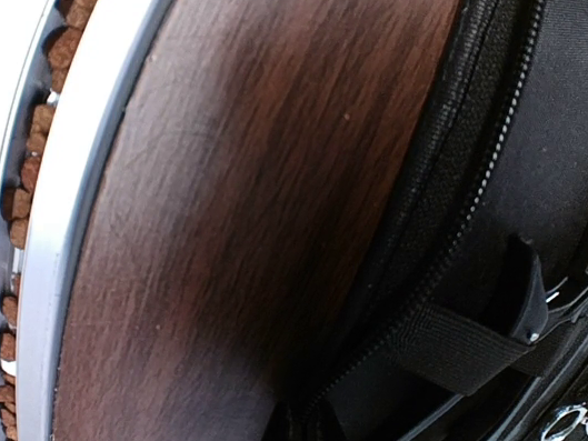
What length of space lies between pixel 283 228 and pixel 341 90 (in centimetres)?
2.9

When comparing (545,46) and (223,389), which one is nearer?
(545,46)

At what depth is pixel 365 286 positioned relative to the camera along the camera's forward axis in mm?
81

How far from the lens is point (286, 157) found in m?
0.069

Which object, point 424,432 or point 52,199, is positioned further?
point 424,432

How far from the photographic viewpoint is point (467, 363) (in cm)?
7.9

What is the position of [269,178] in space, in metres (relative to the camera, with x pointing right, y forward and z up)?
(-0.005, 0.070, 0.008)

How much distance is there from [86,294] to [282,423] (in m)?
0.053

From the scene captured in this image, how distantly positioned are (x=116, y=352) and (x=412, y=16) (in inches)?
3.85

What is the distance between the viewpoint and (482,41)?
2.50 inches

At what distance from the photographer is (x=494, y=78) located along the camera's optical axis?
2.60 inches

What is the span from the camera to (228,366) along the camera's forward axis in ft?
0.285

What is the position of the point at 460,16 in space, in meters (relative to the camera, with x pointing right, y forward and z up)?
(0.033, 0.062, 0.040)

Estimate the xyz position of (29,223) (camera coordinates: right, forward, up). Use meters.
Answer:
(-0.055, 0.065, -0.001)

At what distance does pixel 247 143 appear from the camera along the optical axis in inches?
2.63

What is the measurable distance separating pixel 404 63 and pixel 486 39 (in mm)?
20

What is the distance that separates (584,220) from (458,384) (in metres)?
0.059

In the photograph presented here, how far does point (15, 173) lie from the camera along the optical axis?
6.4 cm

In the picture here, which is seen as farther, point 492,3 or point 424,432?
point 424,432

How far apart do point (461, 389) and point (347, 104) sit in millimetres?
73

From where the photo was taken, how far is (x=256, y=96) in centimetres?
6.4
